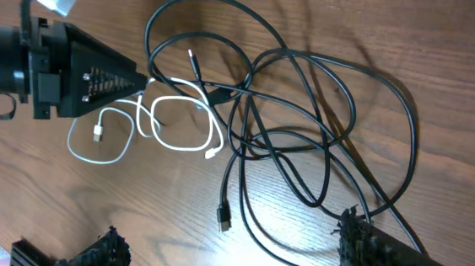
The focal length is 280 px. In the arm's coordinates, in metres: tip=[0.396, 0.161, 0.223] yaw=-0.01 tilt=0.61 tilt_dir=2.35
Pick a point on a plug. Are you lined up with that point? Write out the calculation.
Plug: pixel (224, 210)
Spot straight below the gripper: (316, 179)
Offset right in the picture ≈ -0.114 m
Offset up in the picture ≈ -0.048 m
Picture right, in the arm's axes = (cos(yaw), sin(yaw)) = (cos(-0.01), sin(-0.01)) = (1.000, -0.010)
Picture up, in the arm's axes = (-sin(yaw), cos(yaw)) = (0.010, 1.000)
Move = offset right × picture right + offset up × picture up = -0.114 × (1.000, -0.010) + (-0.048) × (0.010, 1.000) = (-0.114, -0.047) m
Goal = tip + move = (0.396, 0.161) + (-0.114, -0.047) = (0.282, 0.114) m
Distance to move = √((-0.114)² + (-0.047)²) = 0.123 m
Lined up (within 0.02 m)? 0.123 ≥ 0.02, so no
